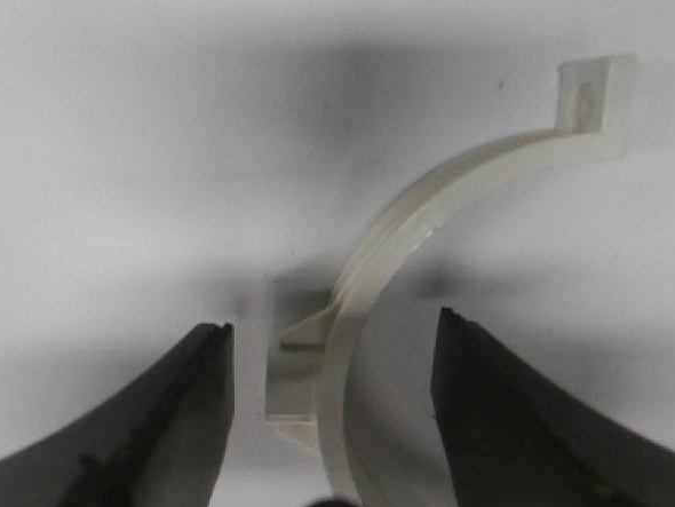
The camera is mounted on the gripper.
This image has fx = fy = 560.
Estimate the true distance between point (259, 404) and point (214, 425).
My estimate is 37 mm.

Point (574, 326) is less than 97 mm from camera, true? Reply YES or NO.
NO.

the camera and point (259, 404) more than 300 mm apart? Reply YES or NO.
NO.

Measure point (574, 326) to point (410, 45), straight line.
Roughly 83 mm in a straight line.

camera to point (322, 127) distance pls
The camera is 131 mm from point (322, 127).

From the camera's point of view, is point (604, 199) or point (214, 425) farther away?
Point (604, 199) is further.

